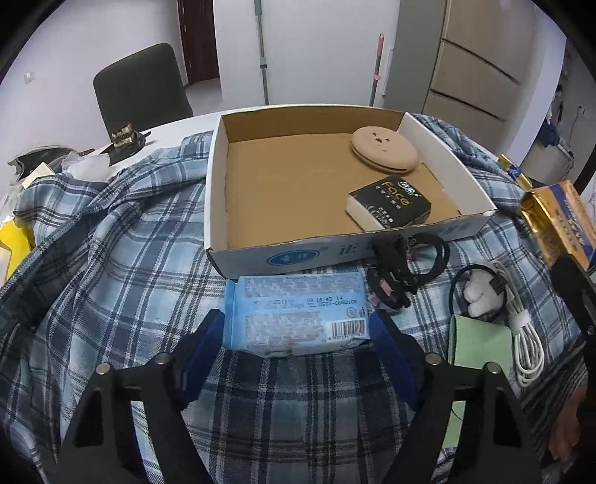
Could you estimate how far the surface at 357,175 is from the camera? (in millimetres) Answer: Roughly 215 mm
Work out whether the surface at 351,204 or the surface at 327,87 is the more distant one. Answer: The surface at 327,87
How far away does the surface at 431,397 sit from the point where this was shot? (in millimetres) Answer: Roughly 51 mm
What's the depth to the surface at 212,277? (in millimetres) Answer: Roughly 154 mm
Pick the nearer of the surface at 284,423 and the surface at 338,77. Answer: The surface at 284,423
